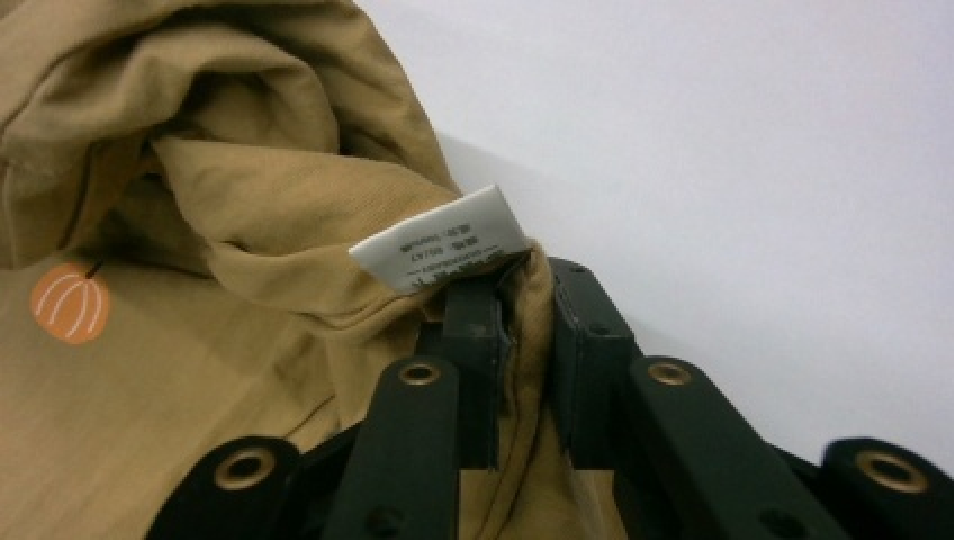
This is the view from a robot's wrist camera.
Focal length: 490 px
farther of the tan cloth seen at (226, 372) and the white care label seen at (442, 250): the tan cloth
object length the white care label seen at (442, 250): 28mm
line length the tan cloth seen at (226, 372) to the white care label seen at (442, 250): 68mm
